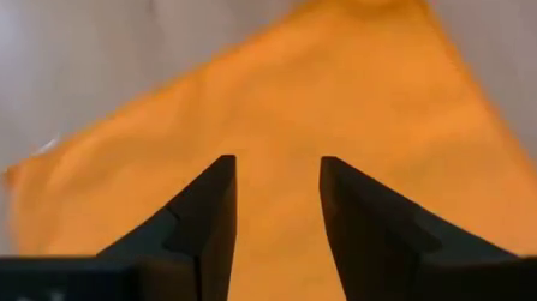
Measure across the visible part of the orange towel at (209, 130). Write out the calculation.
Physical size ~ 29.8 cm
Edges: (9, 185), (460, 62)
Size in pixels = sqrt((460 - 9)**2 + (185 - 62)**2) = 467 px
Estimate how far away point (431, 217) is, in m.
0.069
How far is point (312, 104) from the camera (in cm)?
22.5
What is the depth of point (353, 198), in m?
0.083
